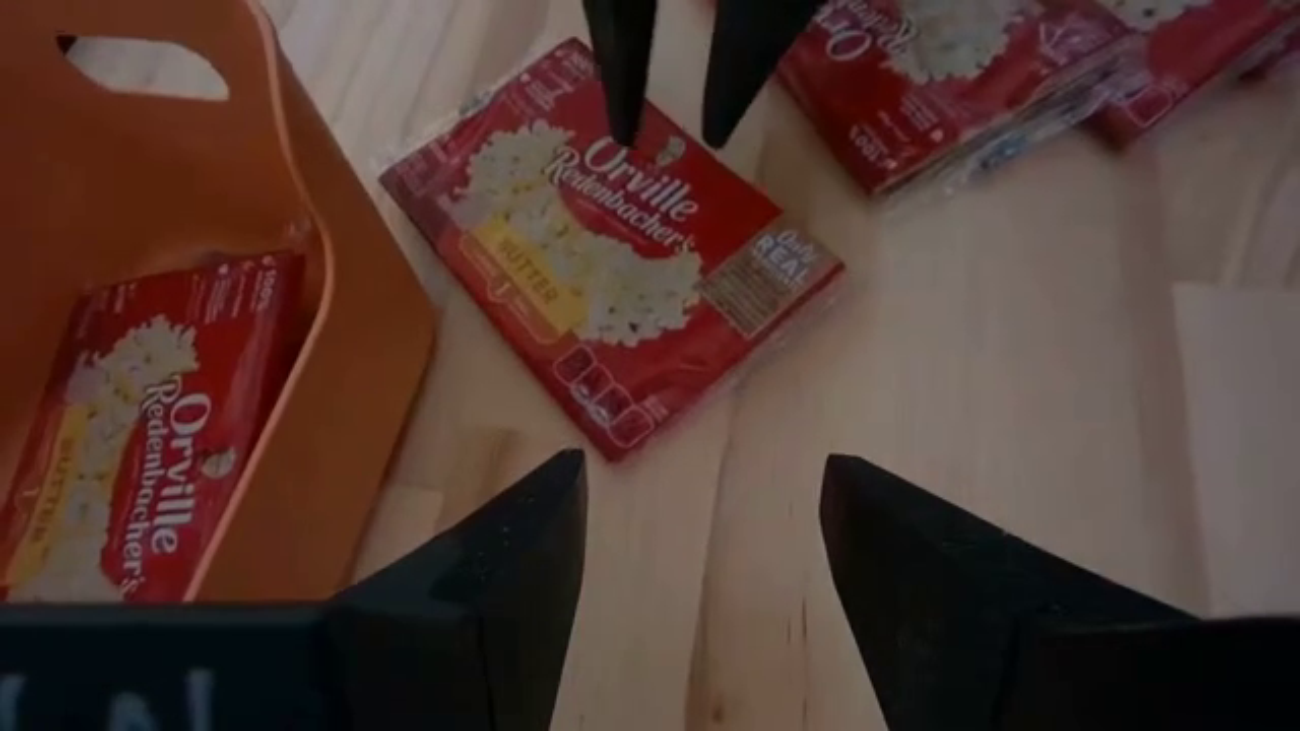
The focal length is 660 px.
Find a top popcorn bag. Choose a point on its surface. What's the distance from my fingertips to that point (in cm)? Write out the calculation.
Where the fingertips would meet: pixel (715, 487), depth: about 11.0 cm
Top popcorn bag: pixel (634, 264), depth: about 23.1 cm
Forward = object depth - fingertip depth = 23.1 - 11.0 = 12.1 cm
Right of the fingertips: about -1.7 cm
Down from the fingertips: about -5.7 cm
Total distance = sqrt(forward^2 + right^2 + down^2) = sqrt(12.1^2 + (-1.7)^2 + (-5.7)^2) = 13.5 cm
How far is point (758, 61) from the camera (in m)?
0.211
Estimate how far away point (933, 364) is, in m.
0.213
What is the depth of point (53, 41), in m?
0.201
